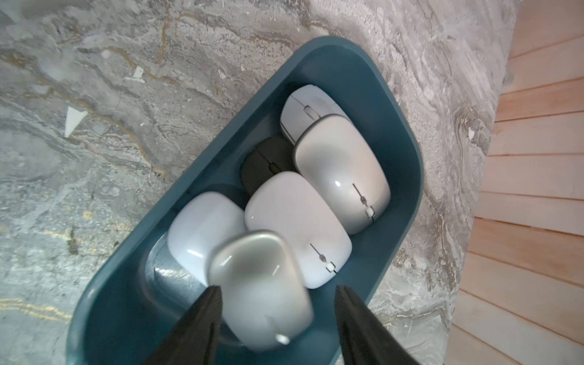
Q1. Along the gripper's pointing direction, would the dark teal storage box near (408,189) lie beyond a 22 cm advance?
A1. Nope

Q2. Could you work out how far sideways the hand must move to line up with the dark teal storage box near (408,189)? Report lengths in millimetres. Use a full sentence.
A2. With respect to the gripper tips, the lateral displacement of the dark teal storage box near (408,189) is 121 mm right.

